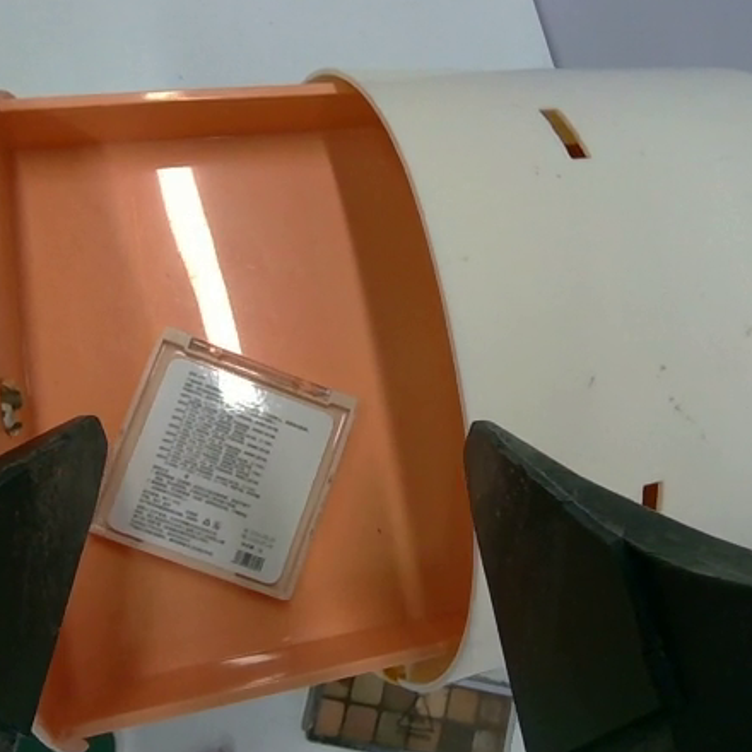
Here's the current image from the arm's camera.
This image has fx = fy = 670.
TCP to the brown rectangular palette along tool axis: 0.3 inches
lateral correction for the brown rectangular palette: right
